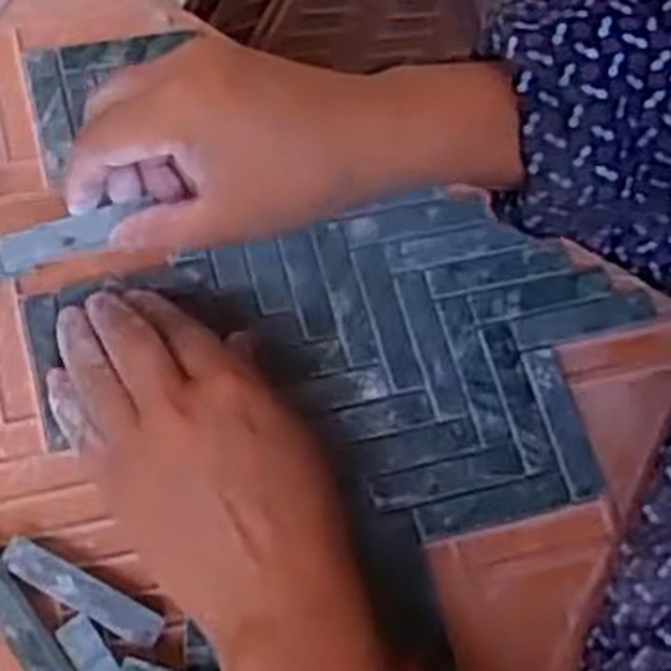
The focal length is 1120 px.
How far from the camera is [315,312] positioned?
46.4 centimetres

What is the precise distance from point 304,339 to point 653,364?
5.94 inches

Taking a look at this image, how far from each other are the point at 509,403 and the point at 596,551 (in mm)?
65

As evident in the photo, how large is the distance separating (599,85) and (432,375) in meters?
0.135

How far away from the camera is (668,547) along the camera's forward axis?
0.417 m

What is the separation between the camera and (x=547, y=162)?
397mm

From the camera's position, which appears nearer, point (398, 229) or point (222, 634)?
point (222, 634)

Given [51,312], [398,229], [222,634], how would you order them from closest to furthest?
[222,634] < [51,312] < [398,229]

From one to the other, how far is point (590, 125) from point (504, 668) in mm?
204

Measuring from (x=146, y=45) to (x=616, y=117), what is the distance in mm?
202

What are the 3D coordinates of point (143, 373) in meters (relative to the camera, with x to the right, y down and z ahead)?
(-0.067, 0.013, 0.387)

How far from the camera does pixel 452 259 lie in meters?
0.484

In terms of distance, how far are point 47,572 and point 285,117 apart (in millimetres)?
185

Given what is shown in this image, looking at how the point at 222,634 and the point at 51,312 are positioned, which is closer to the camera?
the point at 222,634

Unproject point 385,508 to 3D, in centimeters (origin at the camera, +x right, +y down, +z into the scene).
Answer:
(1.9, 6.7, 44.6)

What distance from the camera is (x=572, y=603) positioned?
450 millimetres

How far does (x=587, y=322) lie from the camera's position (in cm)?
48.7

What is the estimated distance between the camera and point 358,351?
46.4cm

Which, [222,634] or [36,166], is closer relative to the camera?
[222,634]

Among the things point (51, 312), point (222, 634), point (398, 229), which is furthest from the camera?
point (398, 229)

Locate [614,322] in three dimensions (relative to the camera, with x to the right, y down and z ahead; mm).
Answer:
(116, -6, 490)

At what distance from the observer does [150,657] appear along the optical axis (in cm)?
40.6

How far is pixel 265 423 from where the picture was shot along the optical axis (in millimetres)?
382
